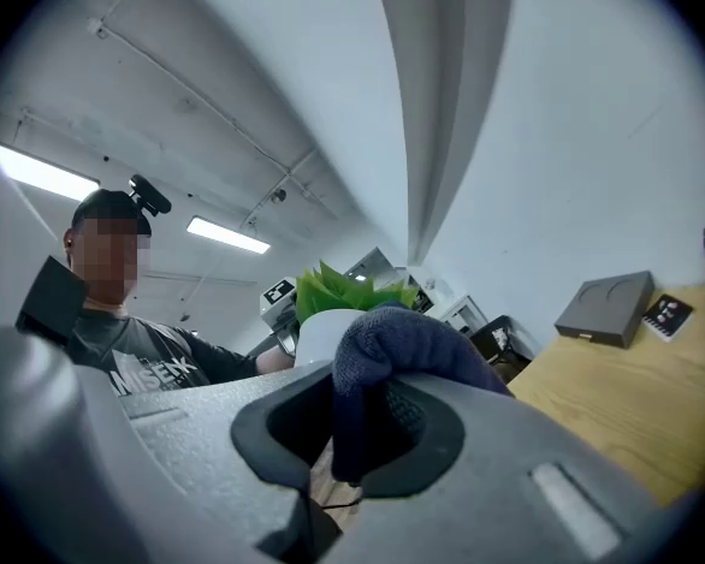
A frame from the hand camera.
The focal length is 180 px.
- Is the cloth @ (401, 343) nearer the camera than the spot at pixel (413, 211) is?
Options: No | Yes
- Yes
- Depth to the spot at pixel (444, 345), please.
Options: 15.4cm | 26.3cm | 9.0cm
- 9.0cm
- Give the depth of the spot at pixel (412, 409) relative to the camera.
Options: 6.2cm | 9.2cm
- 6.2cm
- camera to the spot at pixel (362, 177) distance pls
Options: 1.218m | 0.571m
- 1.218m
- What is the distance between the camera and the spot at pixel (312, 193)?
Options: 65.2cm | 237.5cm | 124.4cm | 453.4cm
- 237.5cm
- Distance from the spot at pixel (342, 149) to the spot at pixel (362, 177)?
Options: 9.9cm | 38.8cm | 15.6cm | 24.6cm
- 24.6cm
